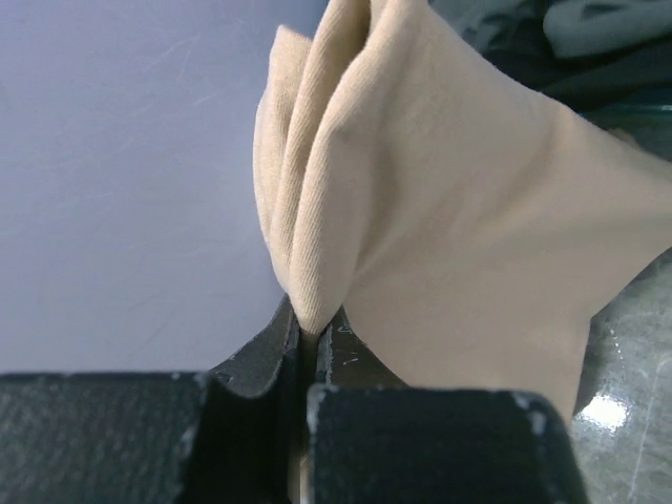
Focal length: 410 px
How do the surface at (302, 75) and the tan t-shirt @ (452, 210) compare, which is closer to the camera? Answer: The surface at (302, 75)
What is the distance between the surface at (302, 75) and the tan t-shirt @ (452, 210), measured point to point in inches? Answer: 2.9 inches
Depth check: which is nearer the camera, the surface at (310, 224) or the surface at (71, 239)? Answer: The surface at (310, 224)
